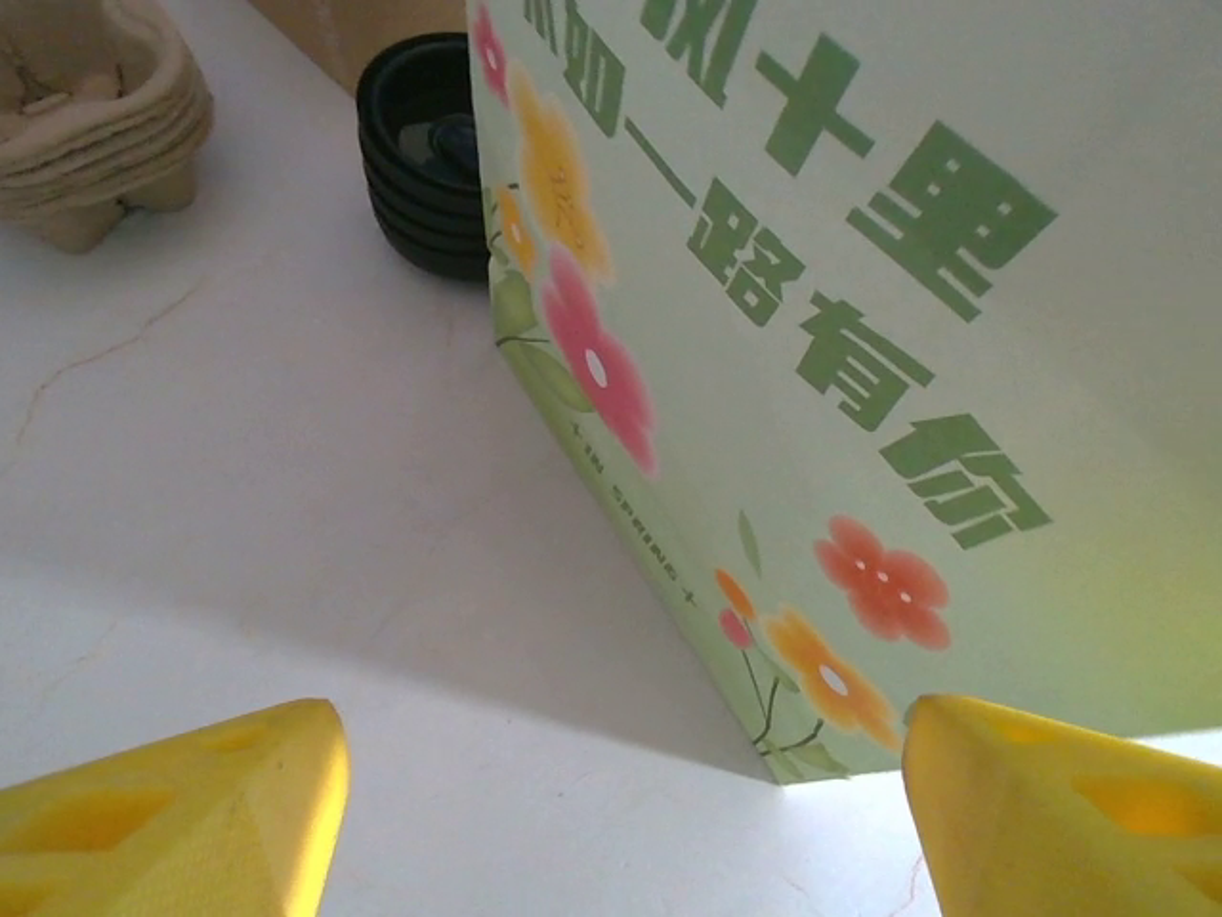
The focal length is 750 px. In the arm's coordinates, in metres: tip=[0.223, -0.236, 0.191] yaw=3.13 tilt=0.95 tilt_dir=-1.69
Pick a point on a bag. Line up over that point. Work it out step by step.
Bag: at (860, 276)
Going straight down, the gripper lands at: (550, 811)
Error right in the picture ≈ 0.029 m
Error up in the picture ≈ 0.055 m
Picture right, in the arm's axes = (cos(yaw), sin(yaw)) = (cos(3.13), sin(3.13)) = (-1.000, 0.012)
Picture up, in the arm's axes = (-sin(yaw), cos(yaw)) = (-0.012, -1.000)
Move = error right × picture right + error up × picture up = 0.029 × (-1.000, 0.012) + 0.055 × (-0.012, -1.000) = (-0.030, -0.055) m
Goal = tip + move = (0.223, -0.236) + (-0.030, -0.055) = (0.193, -0.291) m
Length of the move = √((-0.030)² + (-0.055)²) = 0.063 m
Lined up already (within 0.02 m)? 0.063 ≥ 0.02, so no
